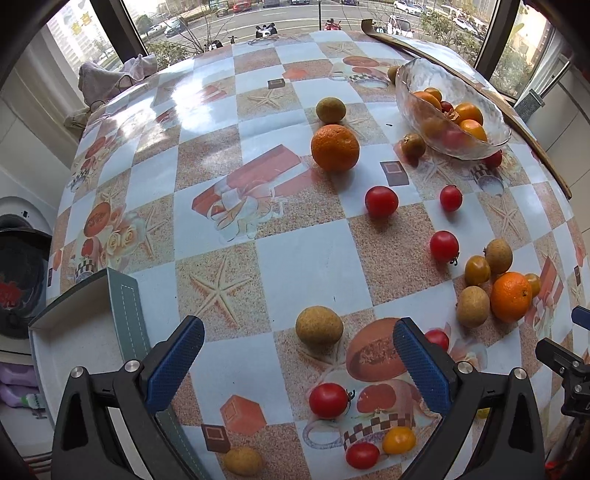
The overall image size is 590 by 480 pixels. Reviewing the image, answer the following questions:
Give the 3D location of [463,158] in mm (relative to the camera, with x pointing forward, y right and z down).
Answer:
(153, 151, -85)

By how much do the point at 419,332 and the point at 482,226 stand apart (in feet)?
0.431

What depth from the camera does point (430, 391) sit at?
0.211ft

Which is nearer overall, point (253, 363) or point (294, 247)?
point (253, 363)

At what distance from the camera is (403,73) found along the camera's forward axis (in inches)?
6.11

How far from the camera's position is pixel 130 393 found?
0.159 feet

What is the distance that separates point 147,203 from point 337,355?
202mm

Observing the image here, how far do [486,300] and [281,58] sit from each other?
0.364 meters

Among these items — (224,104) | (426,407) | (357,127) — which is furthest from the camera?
(224,104)

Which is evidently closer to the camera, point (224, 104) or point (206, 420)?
point (206, 420)

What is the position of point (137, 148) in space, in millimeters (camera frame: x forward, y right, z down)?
(203, -193, -126)

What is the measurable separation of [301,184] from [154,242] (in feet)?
0.424

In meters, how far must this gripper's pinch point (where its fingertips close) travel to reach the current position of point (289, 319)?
0.012

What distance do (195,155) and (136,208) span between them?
0.251 ft

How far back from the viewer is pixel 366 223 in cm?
15.4

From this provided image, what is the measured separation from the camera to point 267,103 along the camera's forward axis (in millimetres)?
201

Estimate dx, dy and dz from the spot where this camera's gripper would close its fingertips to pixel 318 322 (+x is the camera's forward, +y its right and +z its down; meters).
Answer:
(-0.014, 0.012, 0.003)

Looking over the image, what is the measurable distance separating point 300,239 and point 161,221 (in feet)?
0.393

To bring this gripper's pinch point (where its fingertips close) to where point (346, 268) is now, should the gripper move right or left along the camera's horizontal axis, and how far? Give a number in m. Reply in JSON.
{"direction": "right", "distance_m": 0.032}

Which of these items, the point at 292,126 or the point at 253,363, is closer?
the point at 253,363

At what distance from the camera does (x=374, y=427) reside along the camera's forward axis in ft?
0.367

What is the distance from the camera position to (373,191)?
0.142 meters

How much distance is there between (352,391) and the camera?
122mm

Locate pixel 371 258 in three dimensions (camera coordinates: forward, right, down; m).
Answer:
(0.147, 0.049, 0.004)

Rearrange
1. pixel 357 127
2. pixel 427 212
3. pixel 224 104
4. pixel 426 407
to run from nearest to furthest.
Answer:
pixel 426 407 → pixel 427 212 → pixel 357 127 → pixel 224 104

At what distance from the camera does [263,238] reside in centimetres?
15.6

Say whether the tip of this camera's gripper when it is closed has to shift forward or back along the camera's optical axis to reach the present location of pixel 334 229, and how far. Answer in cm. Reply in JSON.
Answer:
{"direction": "forward", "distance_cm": 2.4}
